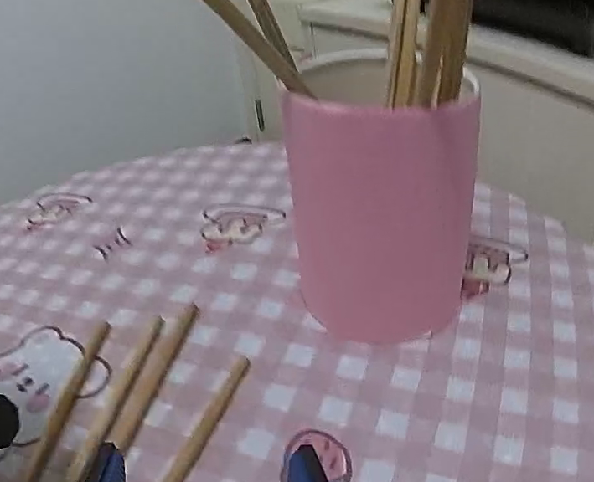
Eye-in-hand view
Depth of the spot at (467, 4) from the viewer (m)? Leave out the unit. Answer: 0.134
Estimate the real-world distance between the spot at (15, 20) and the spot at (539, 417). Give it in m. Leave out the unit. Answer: 1.555
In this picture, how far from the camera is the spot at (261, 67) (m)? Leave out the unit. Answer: 1.629
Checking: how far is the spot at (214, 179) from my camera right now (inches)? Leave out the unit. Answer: 14.6
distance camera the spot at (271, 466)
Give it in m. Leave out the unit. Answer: 0.179
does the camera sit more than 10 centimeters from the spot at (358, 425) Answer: yep
